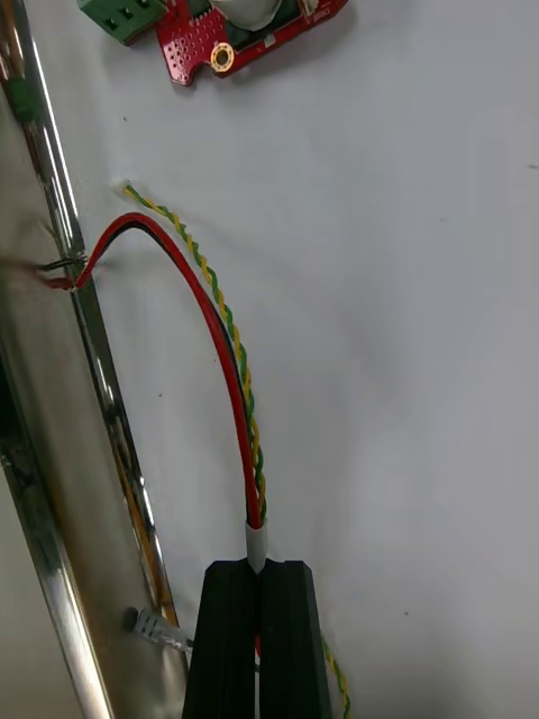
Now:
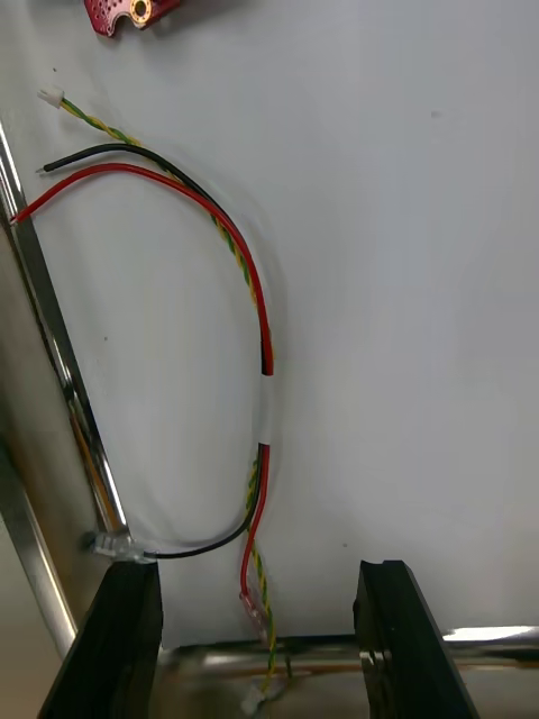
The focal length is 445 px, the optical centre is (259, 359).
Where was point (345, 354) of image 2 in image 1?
[425, 421]
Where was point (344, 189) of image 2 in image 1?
[431, 244]
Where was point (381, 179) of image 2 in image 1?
[473, 234]
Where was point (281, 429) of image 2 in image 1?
[349, 500]
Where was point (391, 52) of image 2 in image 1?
[489, 102]
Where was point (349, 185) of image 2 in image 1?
[437, 241]
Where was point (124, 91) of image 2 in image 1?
[195, 140]
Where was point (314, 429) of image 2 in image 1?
[387, 501]
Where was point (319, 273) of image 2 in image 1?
[400, 333]
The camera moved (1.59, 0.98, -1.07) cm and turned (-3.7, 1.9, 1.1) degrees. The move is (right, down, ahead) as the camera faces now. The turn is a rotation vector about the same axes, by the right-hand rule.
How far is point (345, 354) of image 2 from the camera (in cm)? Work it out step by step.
Match in image 1: (425, 421)
Lens distortion: small
With the camera's turn undone = (425, 421) rotated by (3.7, -1.9, -1.1) degrees = (408, 388)
Shift in x = 408 - 345 = 63 px
Pixels from centre = 408 - 259 = 149 px
Depth = (focal length * move right - pixels from centre * move ahead) / shift = (445 * 1.59 - 149 * (-1.07)) / 63 = (707.55 - (-159.43)) / 63 = 866.98 / 63 = 13.8 cm
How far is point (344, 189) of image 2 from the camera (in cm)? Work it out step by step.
Match in image 1: (431, 244)
Lens distortion: small
With the camera's turn undone = (431, 244) rotated by (3.7, -1.9, -1.1) degrees = (415, 211)
Shift in x = 415 - 344 = 71 px
Pixels from centre = 415 - 259 = 156 px
Depth = (focal length * move right - pixels from centre * move ahead) / shift = (445 * 1.59 - 156 * (-1.07)) / 71 = (707.55 - (-166.92)) / 71 = 874.47 / 71 = 12.3 cm
